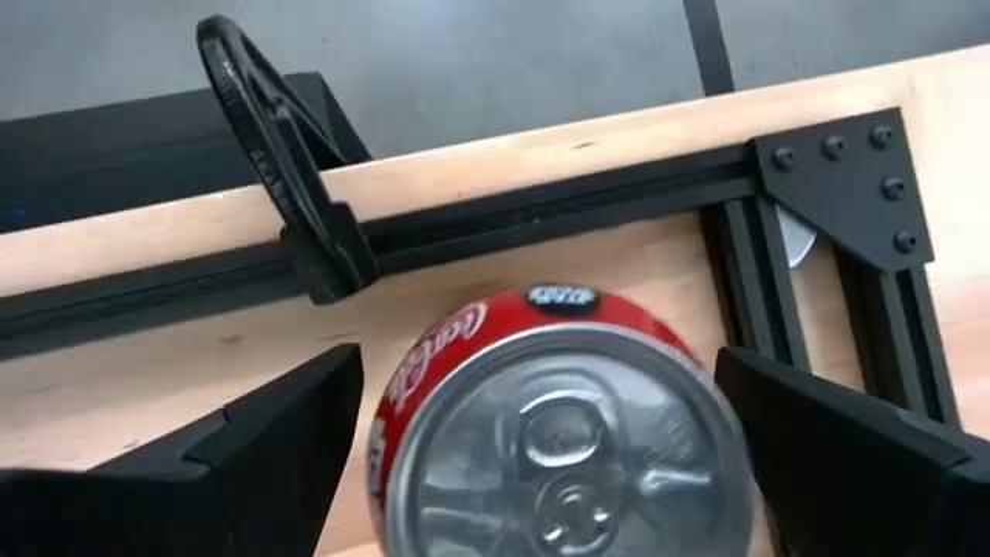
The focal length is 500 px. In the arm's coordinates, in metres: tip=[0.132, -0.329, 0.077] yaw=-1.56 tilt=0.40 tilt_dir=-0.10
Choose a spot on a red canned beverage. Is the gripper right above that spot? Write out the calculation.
Red canned beverage: pixel (559, 447)
Where the gripper would land: (552, 364)
Gap right in the image ≈ -0.003 m
Gap up in the image ≈ -0.011 m
Image right, in the arm's axes = (cos(yaw), sin(yaw)) = (cos(-1.56), sin(-1.56)) = (0.011, -1.000)
Image up, in the arm's axes = (-sin(yaw), cos(yaw)) = (1.000, 0.011)
Move = gap right · image right + gap up · image up = -0.003 · (0.011, -1.000) + (-0.011) · (1.000, 0.011) = (-0.011, 0.003) m
Goal = tip + move = (0.132, -0.329) + (-0.011, 0.003) = (0.121, -0.326) m
Distance to move = √((-0.011)² + 0.003²) = 0.011 m
Lined up (within 0.02 m)? 0.011 < 0.02, so yes
